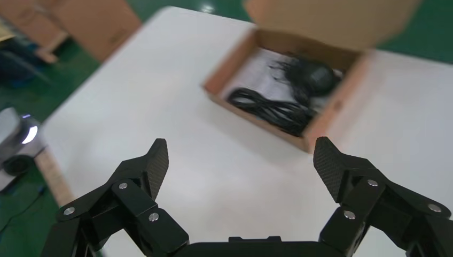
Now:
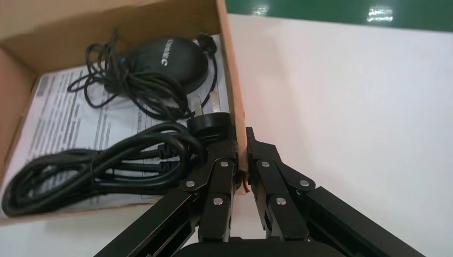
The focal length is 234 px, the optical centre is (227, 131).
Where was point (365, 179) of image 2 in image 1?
[439, 150]
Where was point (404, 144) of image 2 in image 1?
out of view
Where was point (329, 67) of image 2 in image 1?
[429, 84]
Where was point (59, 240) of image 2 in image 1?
[237, 151]
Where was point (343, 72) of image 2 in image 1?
[439, 89]
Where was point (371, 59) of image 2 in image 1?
out of view
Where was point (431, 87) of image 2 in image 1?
out of view
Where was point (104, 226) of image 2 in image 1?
[266, 148]
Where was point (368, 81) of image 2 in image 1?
out of view
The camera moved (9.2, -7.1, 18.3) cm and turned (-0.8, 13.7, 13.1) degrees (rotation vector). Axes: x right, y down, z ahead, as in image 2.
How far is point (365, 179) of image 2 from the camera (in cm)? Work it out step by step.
In image 1: (439, 150)
Lens distortion: small
Without the rotation = (439, 150) rotated by (0.8, -13.7, -13.1) degrees = (353, 109)
Parallax in y = 109 - 179 = -70 px
Pixels from centre = 109 - 131 = -22 px
Depth = (focal length * move down - pixels from centre * move ahead) / parallax = (234 * (-7.1) - (-22) * 18.3) / (-70) = (-1661.4 - (-402.6)) / (-70) = -1258.8 / (-70) = 18.0 cm
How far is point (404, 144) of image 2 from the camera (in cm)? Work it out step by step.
In image 1: out of view, so can't triangulate
Depth ~ 17.8 cm
